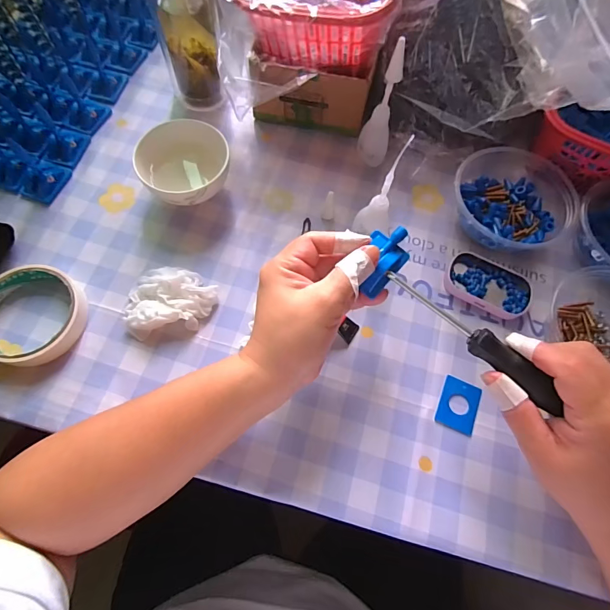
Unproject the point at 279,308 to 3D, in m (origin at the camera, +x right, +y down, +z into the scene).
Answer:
(-0.017, 0.002, 0.250)

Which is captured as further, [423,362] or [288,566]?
[288,566]

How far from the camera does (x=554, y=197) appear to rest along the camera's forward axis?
0.399 m

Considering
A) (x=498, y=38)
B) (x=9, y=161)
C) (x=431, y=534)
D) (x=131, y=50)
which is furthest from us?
(x=131, y=50)

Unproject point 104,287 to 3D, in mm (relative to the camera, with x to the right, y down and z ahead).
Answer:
(-188, -17, 353)

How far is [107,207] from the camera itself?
38.2 centimetres

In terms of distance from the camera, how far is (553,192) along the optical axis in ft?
1.310

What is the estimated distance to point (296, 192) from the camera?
1.320 feet

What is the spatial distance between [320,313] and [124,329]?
0.193m

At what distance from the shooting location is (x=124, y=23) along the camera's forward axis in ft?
1.525

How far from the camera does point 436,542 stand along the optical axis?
29.2cm

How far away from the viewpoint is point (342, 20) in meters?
0.301

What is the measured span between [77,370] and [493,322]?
0.377m

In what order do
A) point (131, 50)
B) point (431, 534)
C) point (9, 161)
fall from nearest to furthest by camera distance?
1. point (431, 534)
2. point (9, 161)
3. point (131, 50)

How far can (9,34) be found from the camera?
398 mm

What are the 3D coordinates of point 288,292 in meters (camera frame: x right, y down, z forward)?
(-0.011, -0.009, 0.257)

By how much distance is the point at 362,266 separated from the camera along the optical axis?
267 mm

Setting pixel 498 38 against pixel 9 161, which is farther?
pixel 9 161

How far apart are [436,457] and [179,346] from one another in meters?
0.239

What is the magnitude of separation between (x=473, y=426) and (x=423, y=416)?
4.2cm

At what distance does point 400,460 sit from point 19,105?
0.519 m

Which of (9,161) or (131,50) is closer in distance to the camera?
(9,161)

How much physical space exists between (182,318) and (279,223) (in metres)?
0.138
